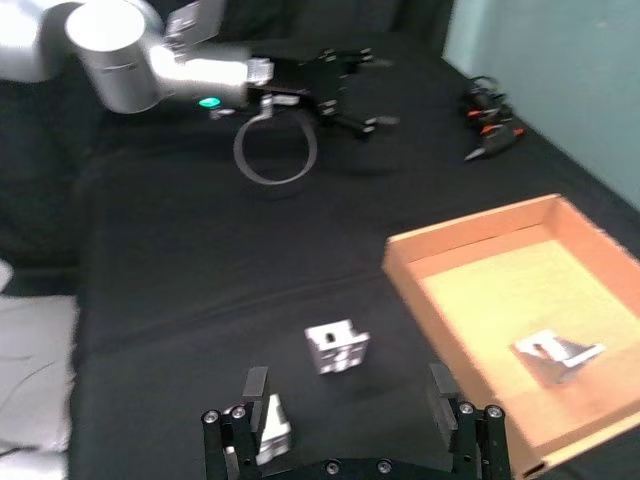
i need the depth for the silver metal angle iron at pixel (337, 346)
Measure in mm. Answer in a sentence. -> Looking through the camera, the silver metal angle iron at pixel (337, 346) is about 276 millimeters away.
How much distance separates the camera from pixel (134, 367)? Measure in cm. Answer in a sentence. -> Looking through the camera, pixel (134, 367) is about 30.0 centimeters away.
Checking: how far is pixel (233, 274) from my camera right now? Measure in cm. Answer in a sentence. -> Pixel (233, 274) is at a depth of 36.5 centimeters.
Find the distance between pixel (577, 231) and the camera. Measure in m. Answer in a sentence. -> The camera sees pixel (577, 231) at a depth of 0.394 meters.
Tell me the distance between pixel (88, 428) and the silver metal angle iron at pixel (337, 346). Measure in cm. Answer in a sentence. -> The distance of pixel (88, 428) from the silver metal angle iron at pixel (337, 346) is about 18.1 centimeters.
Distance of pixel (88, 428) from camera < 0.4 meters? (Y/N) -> Y.
